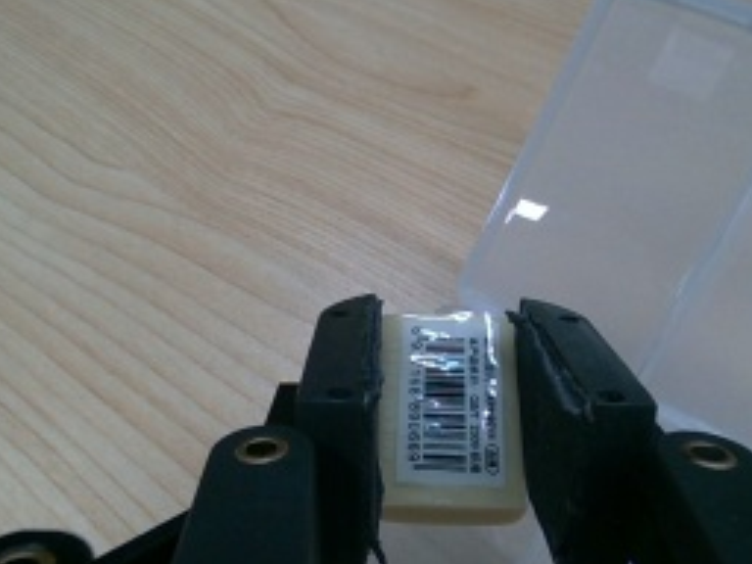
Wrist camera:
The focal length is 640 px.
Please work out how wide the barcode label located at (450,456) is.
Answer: 0.6 in
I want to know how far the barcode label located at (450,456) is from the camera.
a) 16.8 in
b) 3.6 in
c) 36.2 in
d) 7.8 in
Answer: b
